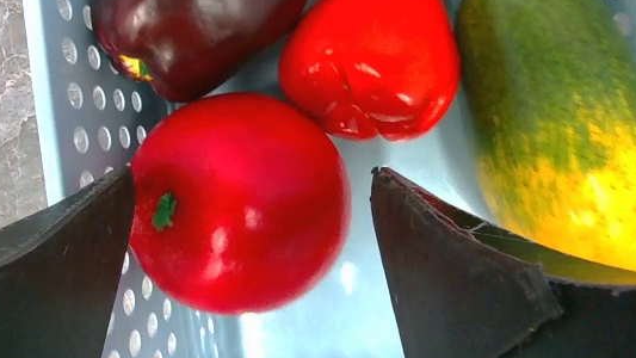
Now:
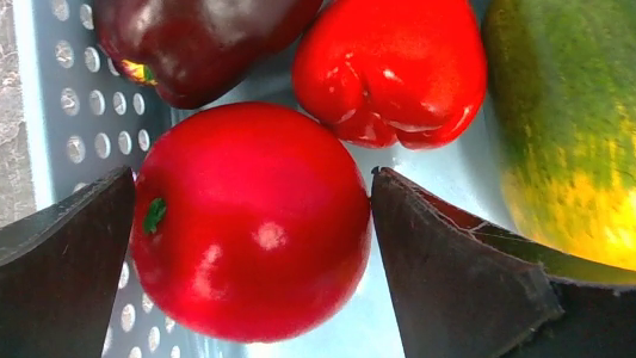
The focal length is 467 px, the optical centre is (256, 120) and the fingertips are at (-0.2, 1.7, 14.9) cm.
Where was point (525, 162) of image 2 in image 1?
[494, 150]
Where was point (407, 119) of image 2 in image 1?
[385, 111]
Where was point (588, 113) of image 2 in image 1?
[548, 103]
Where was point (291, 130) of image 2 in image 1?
[280, 120]
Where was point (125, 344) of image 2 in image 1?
[127, 327]
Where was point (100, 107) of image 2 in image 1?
[102, 103]
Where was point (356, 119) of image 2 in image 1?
[338, 112]
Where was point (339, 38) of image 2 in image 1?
[323, 36]
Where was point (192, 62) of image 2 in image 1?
[184, 56]
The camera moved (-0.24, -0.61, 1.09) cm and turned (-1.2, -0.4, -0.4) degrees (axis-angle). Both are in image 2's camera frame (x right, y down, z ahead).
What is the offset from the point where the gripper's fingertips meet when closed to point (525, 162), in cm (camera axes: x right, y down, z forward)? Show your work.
In image 1: (494, 150)
Lens distortion: small
Without the rotation = (494, 150) rotated by (1.2, 0.4, 0.4) degrees = (498, 142)
Parallax in x = 498 - 525 = -27 px
Pixels from centre = 498 - 256 = 242 px
Depth = (focal length * move right - pixels from centre * move ahead) / parallax = (467 * (-0.24) - 242 * 1.09) / (-27) = (-112.08 - 263.78) / (-27) = -375.86 / (-27) = 13.9 cm
Right of the camera = (x - centre x) * depth / focal length = (525 - 256) * 13.9 / 467 = 8.0 cm
Down from the camera = (y - centre y) * depth / focal length = (162 - 120) * 13.9 / 467 = 1.3 cm
Offset = (right, down, depth) - fingertips = (8.0, 1.3, 13.9) - (-0.2, 1.7, 14.9) = (8.2, -0.4, -1.0) cm
Between the fingers? no
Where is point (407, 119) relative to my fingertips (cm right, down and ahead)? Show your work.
In image 1: (385, 111)
Lens distortion: small
Without the rotation = (385, 111) rotated by (1.2, 0.4, 0.4) degrees = (389, 102)
Parallax in x = 389 - 407 = -18 px
Pixels from centre = 389 - 256 = 133 px
Depth = (focal length * move right - pixels from centre * move ahead) / parallax = (467 * (-0.24) - 133 * 1.09) / (-18) = (-112.08 - 144.97) / (-18) = -257.05 / (-18) = 14.3 cm
Right of the camera = (x - centre x) * depth / focal length = (407 - 256) * 14.3 / 467 = 4.6 cm
Down from the camera = (y - centre y) * depth / focal length = (119 - 120) * 14.3 / 467 = 0.0 cm
Offset = (right, down, depth) - fingertips = (4.6, 0.0, 14.3) - (-0.2, 1.7, 14.9) = (4.8, -1.7, -0.6) cm
Between the fingers? maybe
